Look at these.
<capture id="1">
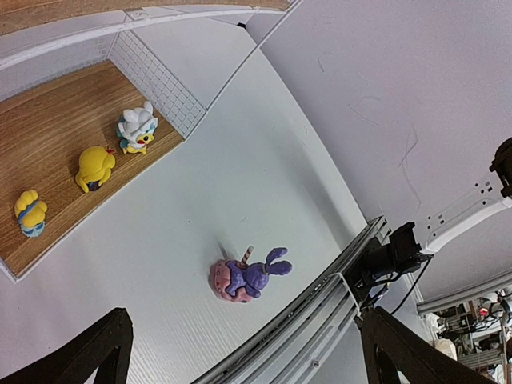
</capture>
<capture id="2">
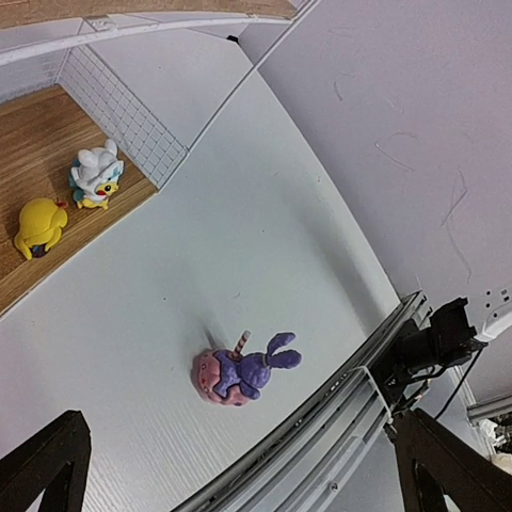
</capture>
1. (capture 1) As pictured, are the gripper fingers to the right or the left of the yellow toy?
right
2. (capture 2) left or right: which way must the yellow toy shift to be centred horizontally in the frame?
right
